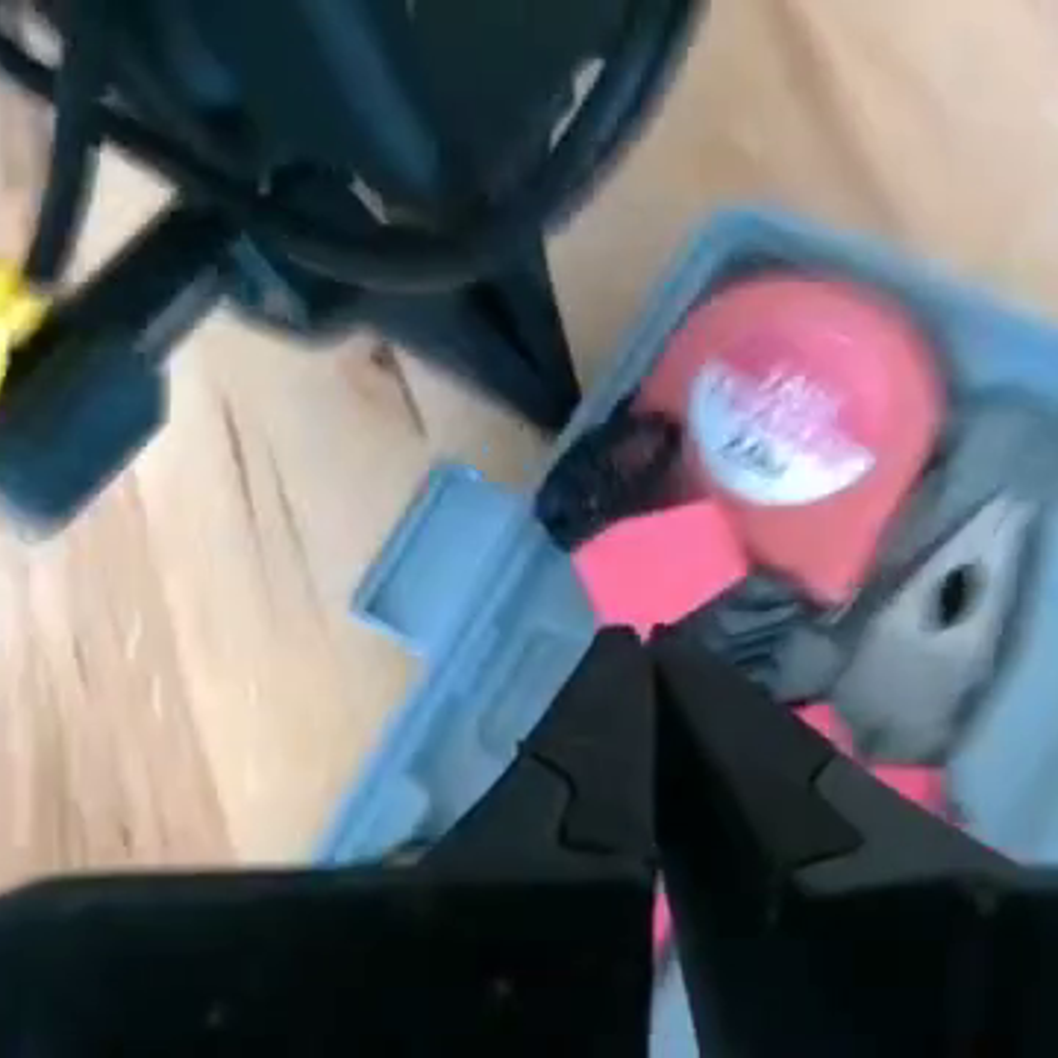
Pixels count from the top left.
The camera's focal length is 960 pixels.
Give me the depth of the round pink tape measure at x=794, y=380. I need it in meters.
0.181 m
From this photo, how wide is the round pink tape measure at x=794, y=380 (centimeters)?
5.5 cm
